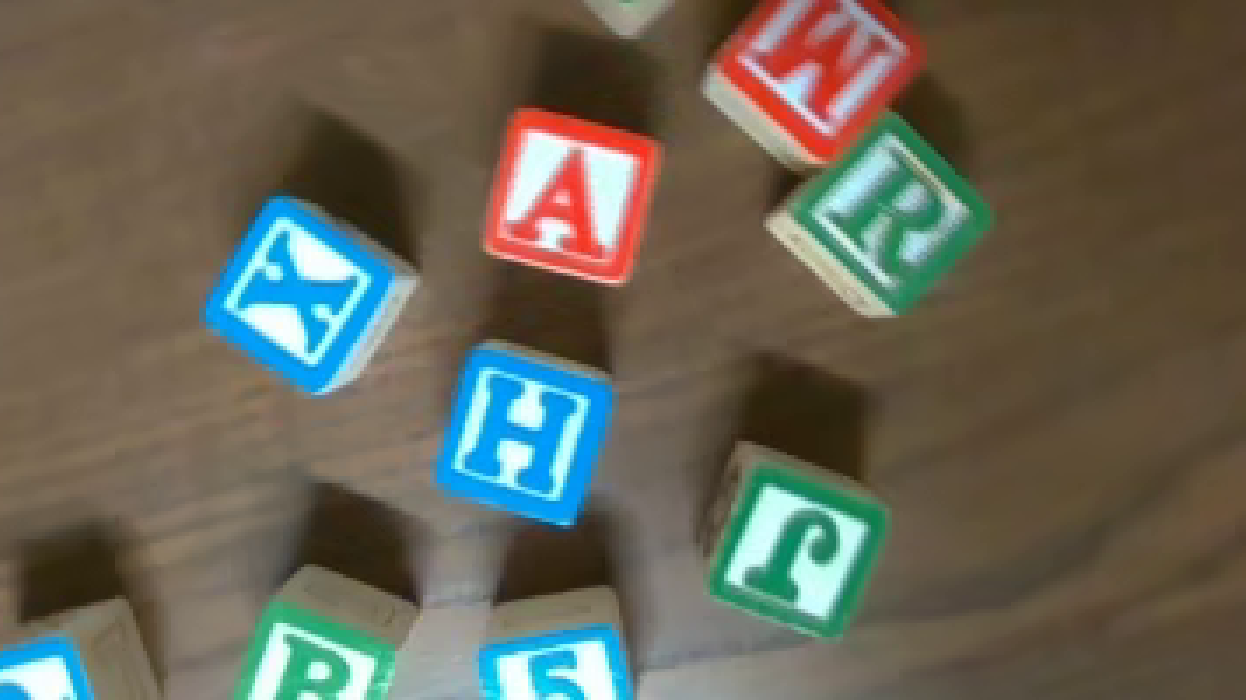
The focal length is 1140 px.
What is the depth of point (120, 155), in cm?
25.6
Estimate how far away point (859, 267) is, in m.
0.222
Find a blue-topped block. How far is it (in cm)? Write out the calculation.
Location: (519, 453)
Edge pixels: (504, 510), (547, 359)
Size in the image = √((547 − 504)² + (510 − 359)²) = 157 px
Real size ≈ 3.2 cm
Distance from the camera = focal length × real size / size in the image = 1140 × 3.2 / 157 = 23.2 cm
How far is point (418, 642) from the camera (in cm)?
26.8
